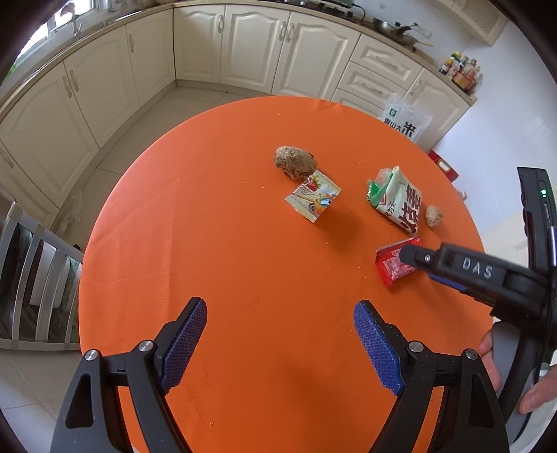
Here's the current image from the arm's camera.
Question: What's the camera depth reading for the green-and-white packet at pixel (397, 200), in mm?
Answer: approximately 258 millimetres

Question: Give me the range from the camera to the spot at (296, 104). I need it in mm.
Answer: approximately 330 millimetres

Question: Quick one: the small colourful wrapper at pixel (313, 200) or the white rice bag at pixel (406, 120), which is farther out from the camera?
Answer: the white rice bag

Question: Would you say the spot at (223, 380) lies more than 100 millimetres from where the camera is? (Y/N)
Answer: Y

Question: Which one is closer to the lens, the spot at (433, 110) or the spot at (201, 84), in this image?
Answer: the spot at (433, 110)

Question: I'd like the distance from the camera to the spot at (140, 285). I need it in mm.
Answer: approximately 183 millimetres

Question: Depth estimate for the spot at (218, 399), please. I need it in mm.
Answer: approximately 158 millimetres

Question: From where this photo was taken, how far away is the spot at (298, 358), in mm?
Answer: approximately 185 millimetres

